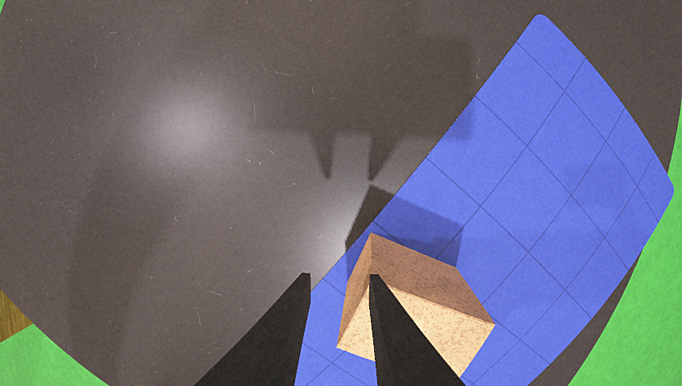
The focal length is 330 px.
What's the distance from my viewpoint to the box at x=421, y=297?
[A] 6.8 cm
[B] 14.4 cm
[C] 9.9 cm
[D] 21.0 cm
[B]
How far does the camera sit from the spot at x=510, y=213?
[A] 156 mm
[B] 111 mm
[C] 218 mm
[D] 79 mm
[C]
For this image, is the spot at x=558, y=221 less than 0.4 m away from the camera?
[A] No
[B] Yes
[B]
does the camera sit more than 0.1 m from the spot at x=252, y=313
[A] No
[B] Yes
[B]
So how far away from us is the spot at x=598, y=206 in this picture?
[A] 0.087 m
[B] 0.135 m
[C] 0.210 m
[C]
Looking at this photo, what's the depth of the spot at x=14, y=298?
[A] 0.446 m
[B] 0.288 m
[B]
